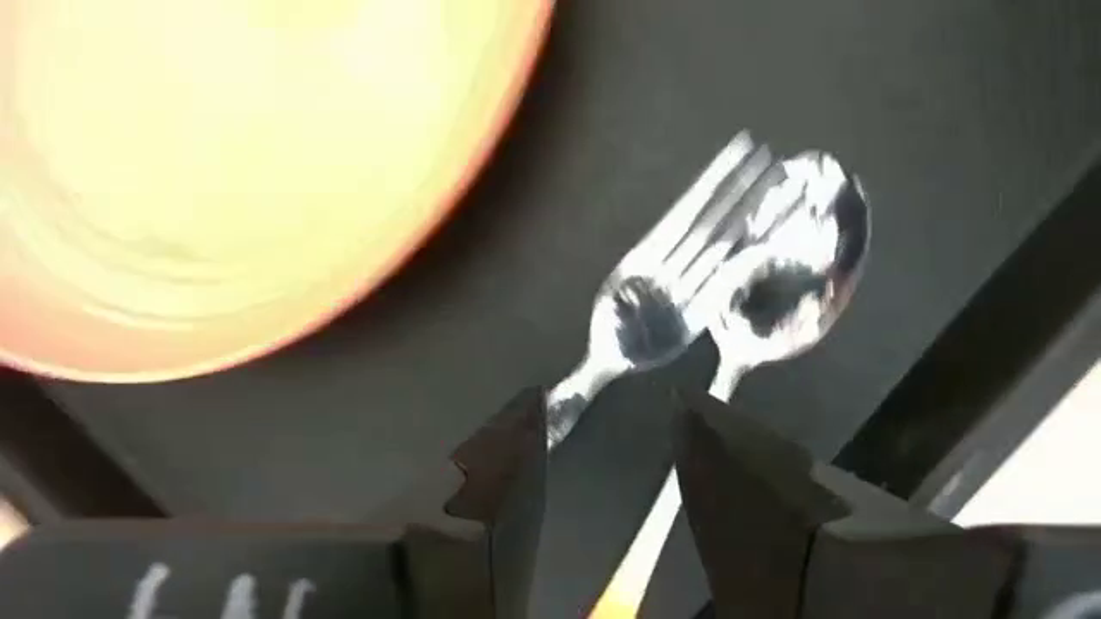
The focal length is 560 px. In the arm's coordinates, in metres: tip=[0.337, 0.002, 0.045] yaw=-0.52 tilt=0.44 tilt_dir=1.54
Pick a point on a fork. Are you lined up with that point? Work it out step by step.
Fork: pixel (663, 293)
Going straight down, the gripper lands at: (629, 381)
Error right in the image ~ 0.010 m
Error up in the image ~ 0.025 m
Image right, in the arm's axes = (cos(yaw), sin(yaw)) = (cos(-0.52), sin(-0.52)) = (0.868, -0.497)
Image up, in the arm's axes = (-sin(yaw), cos(yaw)) = (0.497, 0.868)
Move = error right * image right + error up * image up = 0.010 * (0.868, -0.497) + 0.025 * (0.497, 0.868) = (0.021, 0.017) m
New position = tip + move = (0.337, 0.002) + (0.021, 0.017) = (0.358, 0.019) m
Length of the move = sqrt(0.021**2 + 0.017**2) = 0.027 m
Lined up (within 0.02 m)? 0.027 >= 0.02, so no
